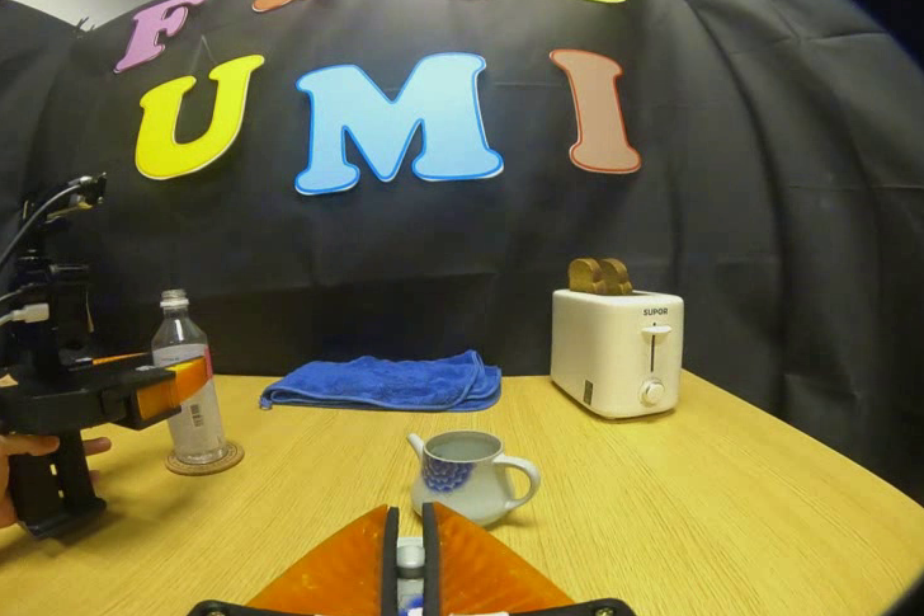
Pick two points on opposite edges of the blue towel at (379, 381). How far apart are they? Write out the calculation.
Real size ≈ 33.9 cm
Edges: (279, 381), (500, 381)
Size in the image = 500 − 279 = 221 px
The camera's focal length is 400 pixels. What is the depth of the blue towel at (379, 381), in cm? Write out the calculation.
Distance from the camera = focal length × real size / size in the image = 400 × 33.9 / 221 = 61.4 cm
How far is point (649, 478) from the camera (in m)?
0.297
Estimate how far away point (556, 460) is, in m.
0.363
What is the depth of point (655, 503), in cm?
25.6
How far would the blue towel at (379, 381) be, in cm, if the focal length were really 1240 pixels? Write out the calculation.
Distance from the camera = focal length × real size / size in the image = 1240 × 33.9 / 221 = 190.2 cm
